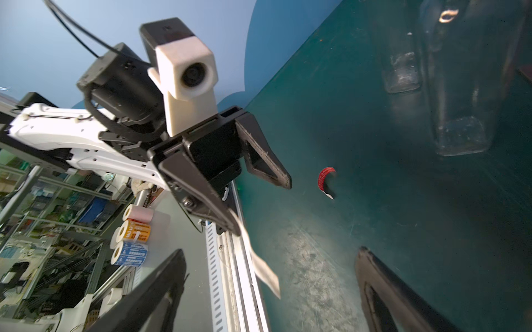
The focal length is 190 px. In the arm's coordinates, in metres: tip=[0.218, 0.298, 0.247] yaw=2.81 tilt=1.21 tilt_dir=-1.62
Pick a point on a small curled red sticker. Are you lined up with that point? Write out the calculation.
Small curled red sticker: pixel (321, 179)
Where the gripper would land if lowered vertically: (375, 290)
Offset right in the picture ≈ -0.042 m
Offset up in the picture ≈ 0.172 m
Picture right, in the arm's axes = (cos(yaw), sin(yaw)) = (cos(2.81), sin(2.81)) = (-0.946, 0.326)
Picture up, in the arm's axes = (-sin(yaw), cos(yaw)) = (-0.326, -0.946)
Move = offset right × picture right + offset up × picture up = -0.042 × (-0.946, 0.326) + 0.172 × (-0.326, -0.946) = (-0.016, -0.176) m
Target = tip + move = (0.218, 0.298) + (-0.016, -0.176) = (0.202, 0.122) m
Distance to move = √((-0.016)² + (-0.176)²) = 0.177 m
Lined up (within 0.02 m)? 0.177 ≥ 0.02, so no
